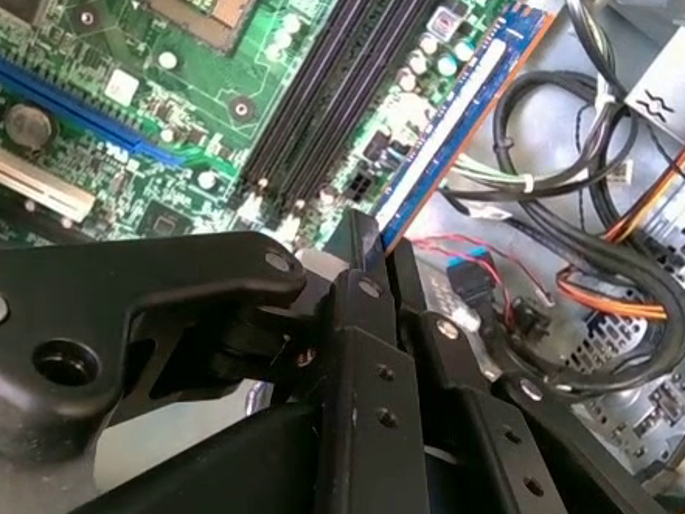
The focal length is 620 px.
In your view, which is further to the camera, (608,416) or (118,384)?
(608,416)

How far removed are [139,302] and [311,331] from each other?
0.037m

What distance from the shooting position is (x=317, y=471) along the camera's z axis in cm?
7.5

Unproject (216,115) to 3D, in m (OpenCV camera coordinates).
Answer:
(-0.059, -0.066, 0.289)

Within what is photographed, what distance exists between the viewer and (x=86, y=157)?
0.966ft

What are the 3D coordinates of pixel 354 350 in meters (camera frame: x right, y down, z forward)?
(0.002, 0.014, 0.095)

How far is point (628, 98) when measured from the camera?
0.825 ft

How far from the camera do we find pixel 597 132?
0.863ft

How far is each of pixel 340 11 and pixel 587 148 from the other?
12.1 centimetres

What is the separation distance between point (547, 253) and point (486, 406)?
0.255m

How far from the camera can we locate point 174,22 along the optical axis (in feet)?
0.885

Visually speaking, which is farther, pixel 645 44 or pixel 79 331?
pixel 645 44

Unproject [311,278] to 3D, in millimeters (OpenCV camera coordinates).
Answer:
(-6, 4, 124)

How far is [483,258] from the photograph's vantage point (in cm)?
30.0

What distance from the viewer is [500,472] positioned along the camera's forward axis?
8.1 cm

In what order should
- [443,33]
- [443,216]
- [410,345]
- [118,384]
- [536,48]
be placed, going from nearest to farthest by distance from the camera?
[118,384]
[410,345]
[443,33]
[536,48]
[443,216]

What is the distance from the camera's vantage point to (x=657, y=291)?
0.817 ft

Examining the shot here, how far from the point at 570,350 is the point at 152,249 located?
311 mm

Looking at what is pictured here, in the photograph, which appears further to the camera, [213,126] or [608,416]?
[608,416]

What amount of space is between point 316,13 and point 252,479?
9.52 inches

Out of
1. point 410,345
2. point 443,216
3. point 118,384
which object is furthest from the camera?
point 443,216

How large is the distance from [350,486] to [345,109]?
237 millimetres

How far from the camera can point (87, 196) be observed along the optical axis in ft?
0.981
